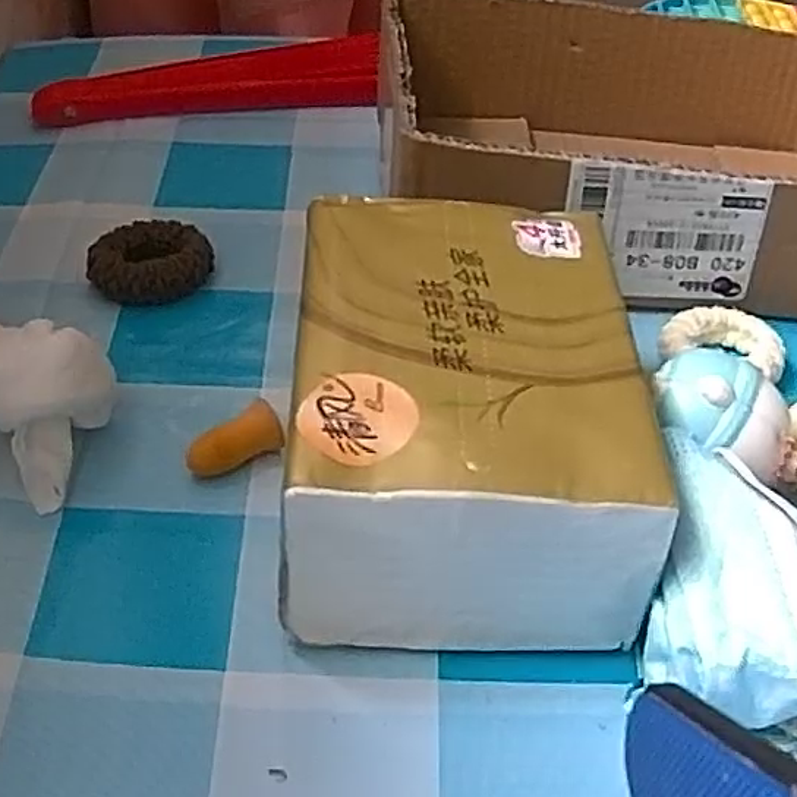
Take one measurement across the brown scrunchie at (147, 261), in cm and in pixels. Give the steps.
Actual span: about 4.8 cm
Edges: (85, 263), (214, 263)
Span in pixels = 214 - 85 = 129 px
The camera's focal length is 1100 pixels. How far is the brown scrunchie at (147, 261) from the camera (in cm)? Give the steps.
Depth = focal length * actual span / span in pixels = 1100 * 4.8 / 129 = 40.9 cm
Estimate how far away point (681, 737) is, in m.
0.119
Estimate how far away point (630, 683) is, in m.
0.277
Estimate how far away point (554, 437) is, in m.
0.259
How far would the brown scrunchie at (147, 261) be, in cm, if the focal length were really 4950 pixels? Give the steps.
Depth = focal length * actual span / span in pixels = 4950 * 4.8 / 129 = 184.2 cm
